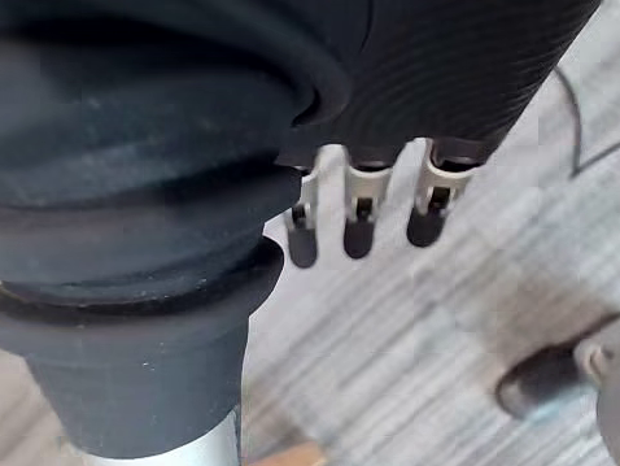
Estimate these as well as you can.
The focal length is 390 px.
camera-to-point at (433, 338) distance (mm): 578
the point at (187, 62) distance from lens (mm): 44
the point at (362, 121) distance from viewpoint (mm): 86
distance the point at (433, 338) to the point at (362, 121) (mm): 554
the point at (463, 178) depth (from camera) (mm): 133
the point at (518, 435) depth (mm): 527
